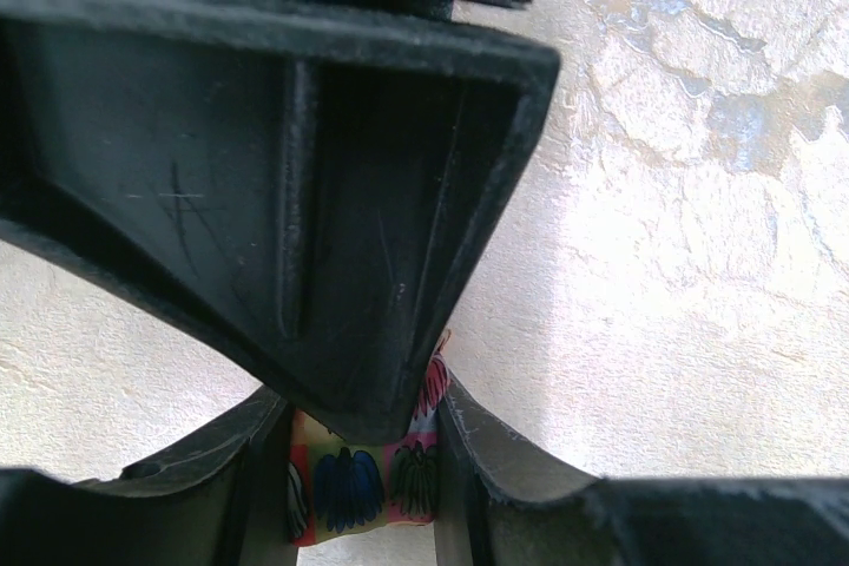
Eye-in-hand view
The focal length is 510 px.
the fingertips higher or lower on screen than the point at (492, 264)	Lower.
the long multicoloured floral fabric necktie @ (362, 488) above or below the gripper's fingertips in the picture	Below.
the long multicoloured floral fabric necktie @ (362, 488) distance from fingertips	1.6 inches.
